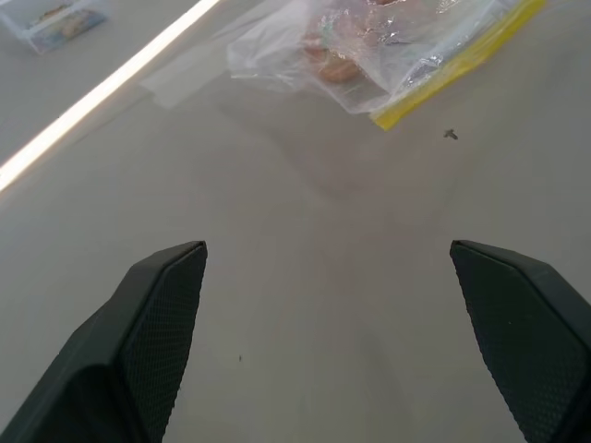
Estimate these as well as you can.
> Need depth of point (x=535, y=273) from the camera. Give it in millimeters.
Its depth is about 72 mm.
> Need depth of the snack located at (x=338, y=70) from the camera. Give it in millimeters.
Its depth is about 251 mm.
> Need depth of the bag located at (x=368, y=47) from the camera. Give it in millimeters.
Its depth is about 260 mm.
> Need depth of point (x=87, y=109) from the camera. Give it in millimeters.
Its depth is about 296 mm.
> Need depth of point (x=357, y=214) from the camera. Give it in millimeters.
Its depth is about 180 mm.
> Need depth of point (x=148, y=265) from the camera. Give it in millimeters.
Its depth is about 77 mm.
